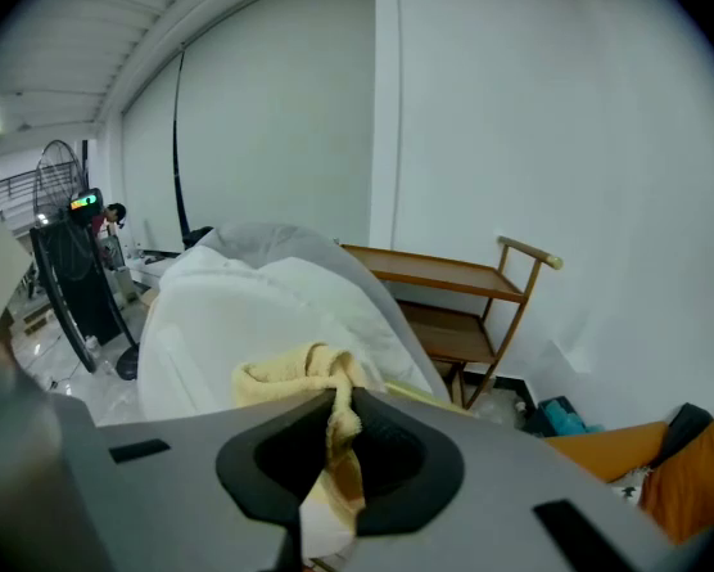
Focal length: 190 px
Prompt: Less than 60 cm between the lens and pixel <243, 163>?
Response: No.

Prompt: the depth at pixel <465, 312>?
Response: 78.8 cm.

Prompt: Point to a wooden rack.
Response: <453, 279>

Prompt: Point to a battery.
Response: Battery not found.

